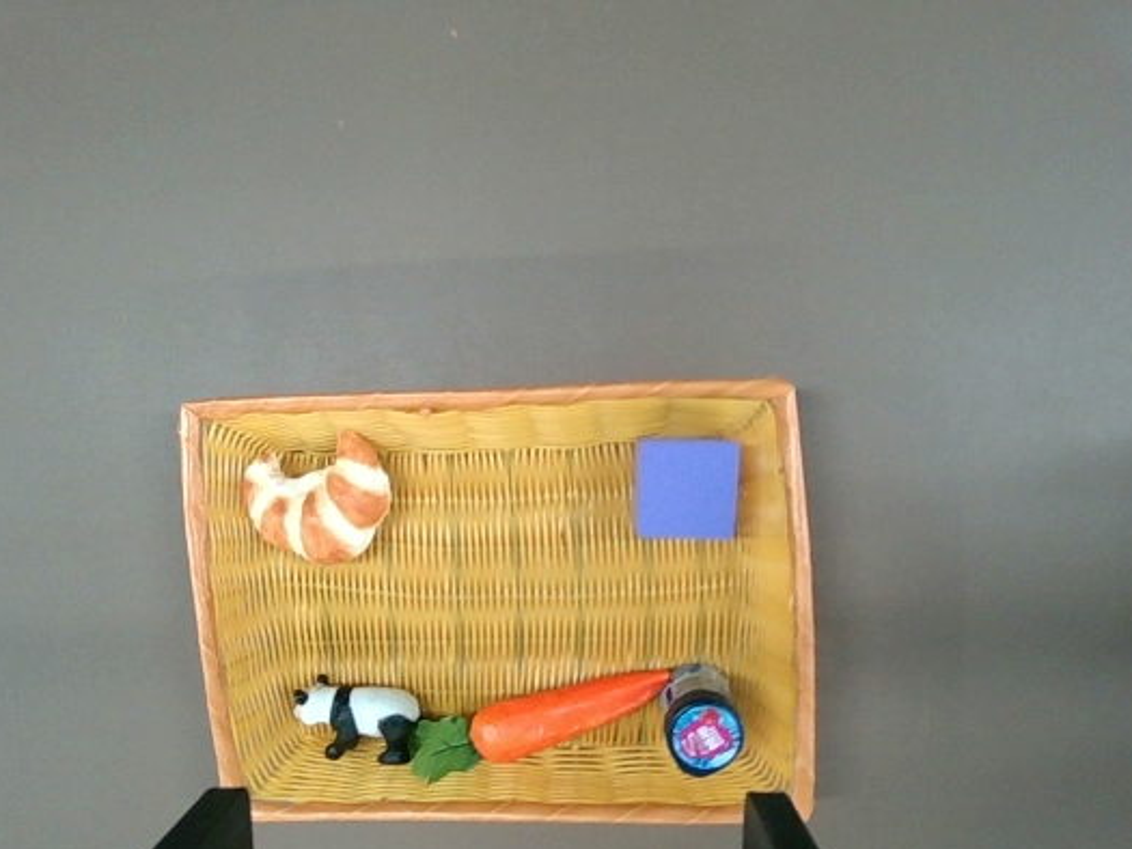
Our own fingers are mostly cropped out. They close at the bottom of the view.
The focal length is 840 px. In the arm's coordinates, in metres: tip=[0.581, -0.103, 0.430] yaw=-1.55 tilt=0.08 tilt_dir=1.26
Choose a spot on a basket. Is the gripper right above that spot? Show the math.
Basket: at (507, 580)
Spot straight below the gripper: (581, 575)
Error right in the picture ≈ -0.053 m
Error up in the picture ≈ -0.003 m
Picture right, in the arm's axes = (cos(yaw), sin(yaw)) = (cos(-1.55), sin(-1.55)) = (0.021, -1.000)
Picture up, in the arm's axes = (-sin(yaw), cos(yaw)) = (1.000, 0.021)
Move = error right * picture right + error up * picture up = -0.053 * (0.021, -1.000) + (-0.003) * (1.000, 0.021) = (-0.004, 0.053) m
Goal = tip + move = (0.581, -0.103) + (-0.004, 0.053) = (0.577, -0.050) m
Distance to move = sqrt((-0.004)^2 + 0.053^2) = 0.053 m
Lined up (within 0.02 m)? 0.053 >= 0.02, so no
